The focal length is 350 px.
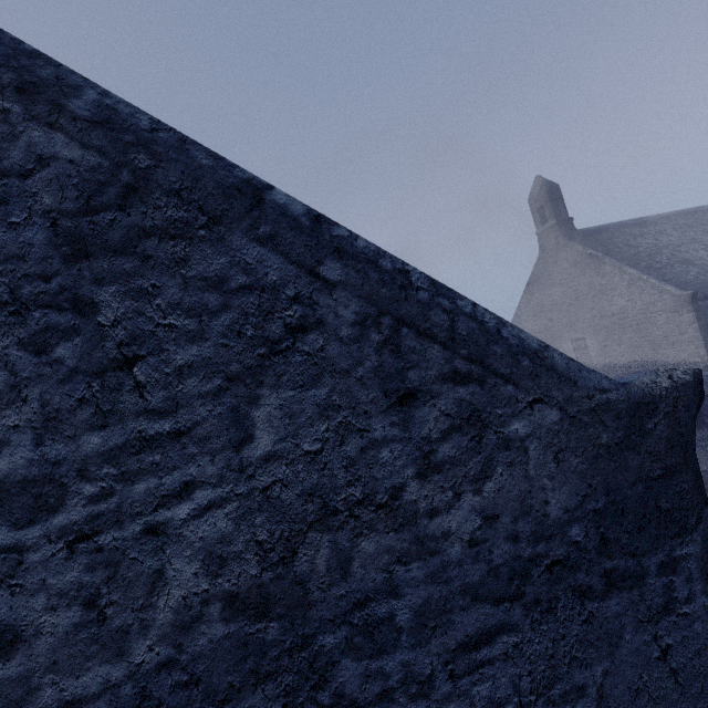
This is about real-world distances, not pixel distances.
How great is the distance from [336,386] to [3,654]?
1.45 metres

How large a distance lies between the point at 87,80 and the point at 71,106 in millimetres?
199

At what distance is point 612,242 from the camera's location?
72.7 ft

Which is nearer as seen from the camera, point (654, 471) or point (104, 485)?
point (104, 485)

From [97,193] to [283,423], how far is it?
1.16 metres

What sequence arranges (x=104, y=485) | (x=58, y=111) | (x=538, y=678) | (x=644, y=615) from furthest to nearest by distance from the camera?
(x=644, y=615) → (x=538, y=678) → (x=58, y=111) → (x=104, y=485)

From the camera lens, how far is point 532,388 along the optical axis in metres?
1.62

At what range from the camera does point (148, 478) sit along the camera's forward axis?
4.34ft

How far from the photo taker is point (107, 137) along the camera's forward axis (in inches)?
55.8

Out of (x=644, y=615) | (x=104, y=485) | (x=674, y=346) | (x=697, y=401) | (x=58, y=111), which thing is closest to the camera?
(x=104, y=485)

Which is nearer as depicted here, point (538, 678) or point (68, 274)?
point (68, 274)

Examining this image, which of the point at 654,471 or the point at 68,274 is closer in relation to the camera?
the point at 68,274

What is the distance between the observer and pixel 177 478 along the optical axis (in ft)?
4.39

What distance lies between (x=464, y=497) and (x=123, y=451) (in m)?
1.37

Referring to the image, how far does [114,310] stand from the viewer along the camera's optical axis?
1359 mm

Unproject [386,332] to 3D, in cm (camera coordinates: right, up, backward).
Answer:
(14, 9, -153)

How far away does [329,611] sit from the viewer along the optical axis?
139 cm

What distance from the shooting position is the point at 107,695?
1.24m

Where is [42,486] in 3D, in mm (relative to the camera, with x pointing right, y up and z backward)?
(-1111, -472, -1263)

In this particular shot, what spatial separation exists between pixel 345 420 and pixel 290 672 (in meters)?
0.97

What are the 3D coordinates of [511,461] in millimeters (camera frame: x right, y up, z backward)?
(702, -481, -1577)

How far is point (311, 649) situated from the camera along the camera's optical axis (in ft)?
4.50

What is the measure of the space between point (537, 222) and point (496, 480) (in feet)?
89.4
